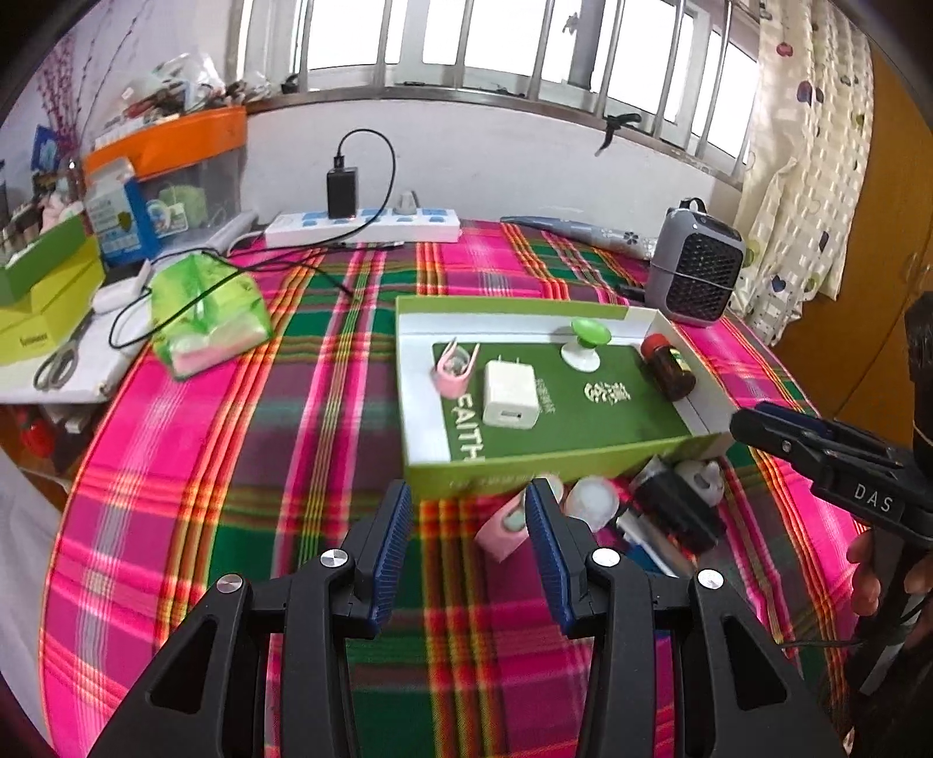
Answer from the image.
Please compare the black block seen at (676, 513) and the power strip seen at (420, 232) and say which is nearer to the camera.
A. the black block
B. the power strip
A
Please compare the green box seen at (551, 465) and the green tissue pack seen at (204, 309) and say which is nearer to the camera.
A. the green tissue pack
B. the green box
B
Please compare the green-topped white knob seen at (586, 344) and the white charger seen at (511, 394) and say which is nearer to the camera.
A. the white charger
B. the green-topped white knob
A
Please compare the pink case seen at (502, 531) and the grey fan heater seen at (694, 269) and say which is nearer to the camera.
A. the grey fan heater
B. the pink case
B
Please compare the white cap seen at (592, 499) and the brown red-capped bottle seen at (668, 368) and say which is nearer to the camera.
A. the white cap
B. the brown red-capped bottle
A
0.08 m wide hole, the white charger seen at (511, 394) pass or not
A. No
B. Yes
B
